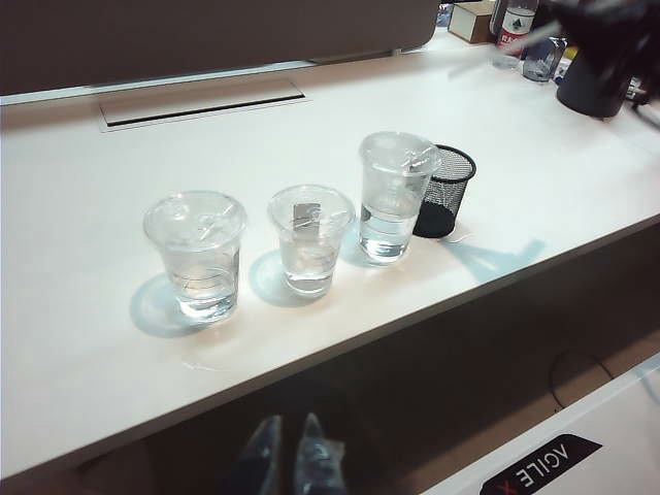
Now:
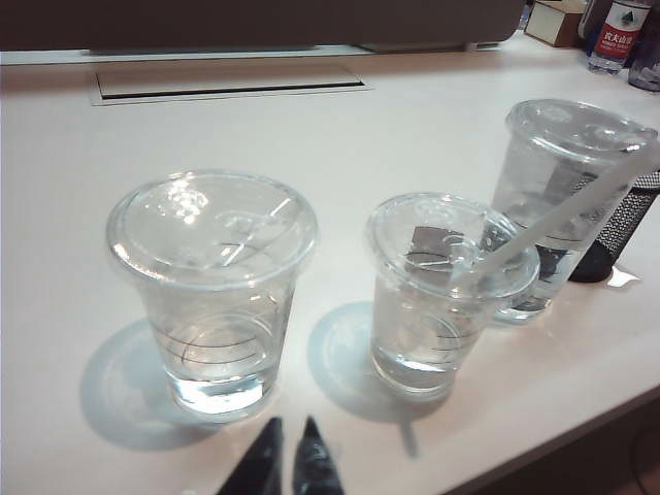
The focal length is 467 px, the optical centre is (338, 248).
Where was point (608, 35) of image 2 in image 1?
[504, 37]
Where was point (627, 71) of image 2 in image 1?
[522, 65]
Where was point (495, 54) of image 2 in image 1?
[418, 55]
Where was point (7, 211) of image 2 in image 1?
[63, 215]
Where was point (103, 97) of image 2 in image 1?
[108, 124]
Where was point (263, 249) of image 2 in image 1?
[220, 230]
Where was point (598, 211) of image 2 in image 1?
[407, 198]
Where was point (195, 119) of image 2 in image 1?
[177, 137]
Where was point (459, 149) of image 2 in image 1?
hidden
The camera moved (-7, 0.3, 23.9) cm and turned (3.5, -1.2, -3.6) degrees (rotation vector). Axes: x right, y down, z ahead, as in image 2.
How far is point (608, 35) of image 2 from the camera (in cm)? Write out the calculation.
Same point in image 1: (504, 37)
Lens distortion: small
With the camera's turn undone = (504, 37) rotated by (-3.5, 1.2, 3.6) degrees = (523, 80)
Disparity in x = 523 − 608 = -85 px
Pixels from centre = 523 − 338 = 185 px
Depth = (focal length × move right − pixels from centre × move ahead) / disparity = (467 × (-7) − 185 × 23.9) / (-85) = (-3269 − 4421.5) / (-85) = -7690.5 / (-85) = 90.5 cm
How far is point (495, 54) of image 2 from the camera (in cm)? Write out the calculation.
Same point in image 1: (418, 55)
Lens distortion: small
With the camera's turn undone = (418, 55) rotated by (-3.5, 1.2, 3.6) degrees = (437, 92)
Disparity in x = 437 − 495 = -58 px
Pixels from centre = 437 − 338 = 99 px
Depth = (focal length × move right − pixels from centre × move ahead) / disparity = (467 × (-7) − 99 × 23.9) / (-58) = (-3269 − 2366.1) / (-58) = -5635.1 / (-58) = 97.2 cm
